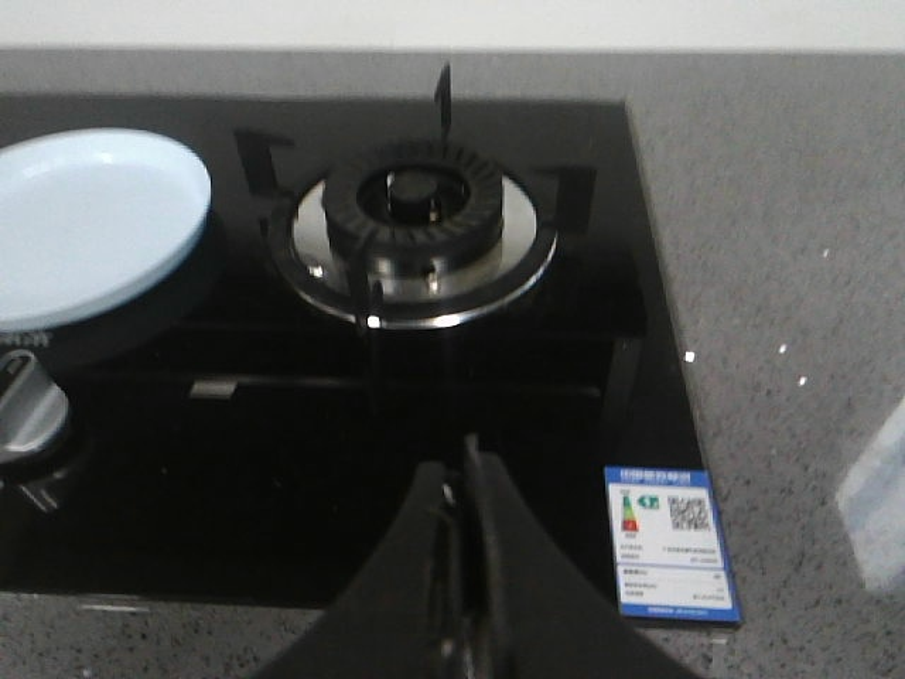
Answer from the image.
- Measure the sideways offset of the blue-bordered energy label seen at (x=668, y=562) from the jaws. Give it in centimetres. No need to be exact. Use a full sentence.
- Relative to the jaws, the side-to-side position of the blue-bordered energy label seen at (x=668, y=562) is 9 cm to the right.
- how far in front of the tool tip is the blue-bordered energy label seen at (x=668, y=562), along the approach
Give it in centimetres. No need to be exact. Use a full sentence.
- The axial distance from the jaws to the blue-bordered energy label seen at (x=668, y=562) is 14 cm.
